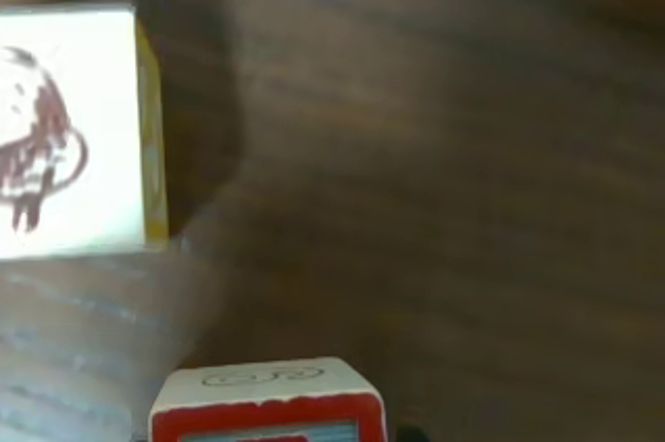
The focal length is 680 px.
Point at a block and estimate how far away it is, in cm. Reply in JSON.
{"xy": [26, 84], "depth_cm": 8.3}
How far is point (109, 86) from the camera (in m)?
0.083
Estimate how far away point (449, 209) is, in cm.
11.6
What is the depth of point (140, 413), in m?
0.113
